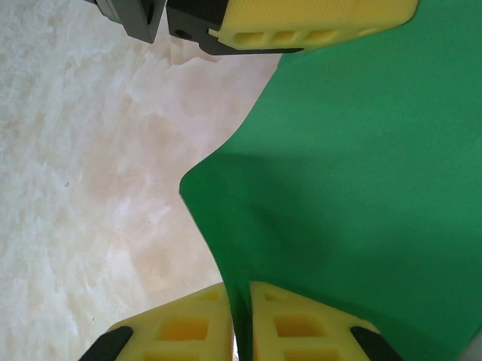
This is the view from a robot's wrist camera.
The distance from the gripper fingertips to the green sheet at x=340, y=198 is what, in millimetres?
Looks like 43 mm.
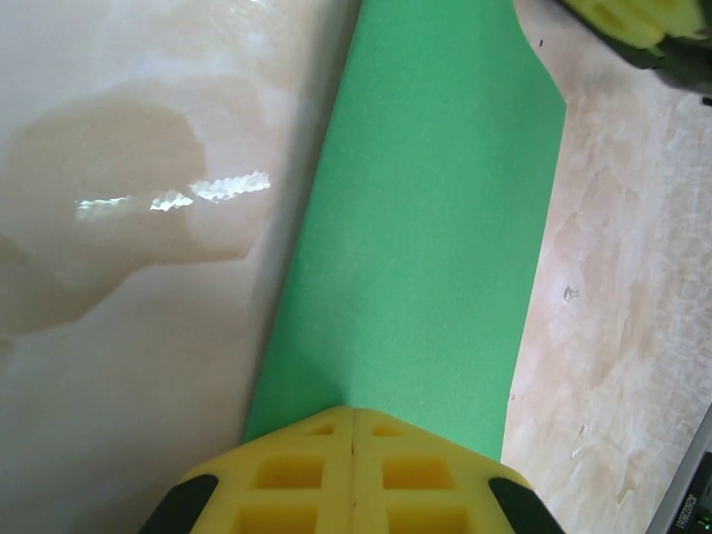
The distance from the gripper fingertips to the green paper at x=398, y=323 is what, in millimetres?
Looks like 26 mm.
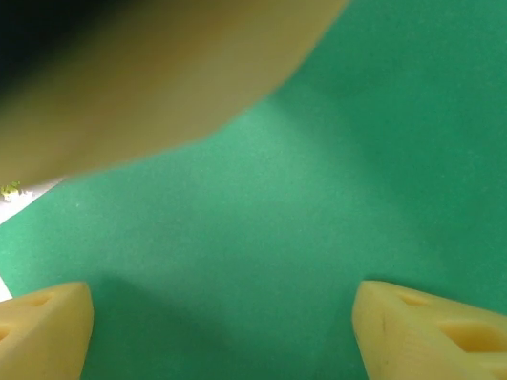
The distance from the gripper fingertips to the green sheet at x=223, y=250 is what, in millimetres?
Looks like 12 mm.
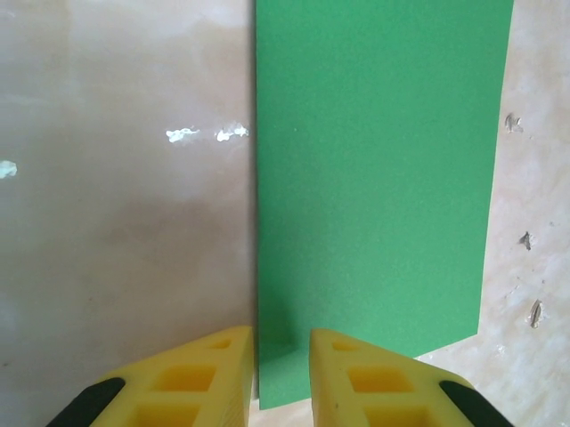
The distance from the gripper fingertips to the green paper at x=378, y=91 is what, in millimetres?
Looks like 75 mm.
